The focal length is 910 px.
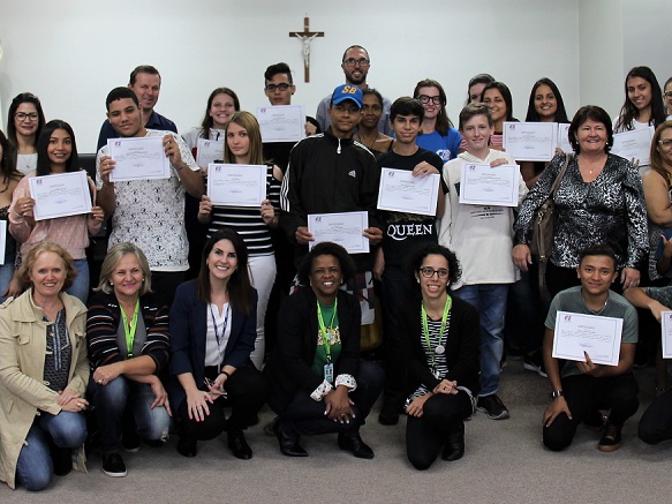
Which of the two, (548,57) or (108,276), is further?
(548,57)

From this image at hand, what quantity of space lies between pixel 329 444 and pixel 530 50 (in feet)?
18.9

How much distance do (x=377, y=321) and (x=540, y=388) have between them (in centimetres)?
96

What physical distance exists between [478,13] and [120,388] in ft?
20.3

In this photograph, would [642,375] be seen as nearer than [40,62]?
Yes

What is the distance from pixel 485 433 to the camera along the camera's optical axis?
4394mm

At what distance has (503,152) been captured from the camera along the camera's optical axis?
15.1ft

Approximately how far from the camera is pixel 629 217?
4347 millimetres

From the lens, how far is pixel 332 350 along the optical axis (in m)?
4.22

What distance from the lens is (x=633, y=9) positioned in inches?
300

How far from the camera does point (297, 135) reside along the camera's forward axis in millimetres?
5070

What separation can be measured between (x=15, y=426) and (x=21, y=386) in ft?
0.56

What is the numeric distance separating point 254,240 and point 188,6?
5.06 metres

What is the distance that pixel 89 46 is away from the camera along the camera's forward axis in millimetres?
8944

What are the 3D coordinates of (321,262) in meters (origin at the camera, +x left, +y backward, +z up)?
(0.07, -4.16, -0.05)

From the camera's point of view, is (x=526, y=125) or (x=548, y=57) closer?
(x=526, y=125)

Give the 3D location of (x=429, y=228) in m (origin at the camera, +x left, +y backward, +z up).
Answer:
(-0.47, -4.58, 0.12)

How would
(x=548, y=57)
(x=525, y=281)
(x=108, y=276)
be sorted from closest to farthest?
(x=108, y=276) < (x=525, y=281) < (x=548, y=57)

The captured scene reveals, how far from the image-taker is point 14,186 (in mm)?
4407

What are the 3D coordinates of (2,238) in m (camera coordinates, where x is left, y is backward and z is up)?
(1.53, -4.21, 0.06)

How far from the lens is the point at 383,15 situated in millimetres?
8888

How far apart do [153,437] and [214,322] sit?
57 cm

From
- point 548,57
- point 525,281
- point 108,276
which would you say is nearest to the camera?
point 108,276
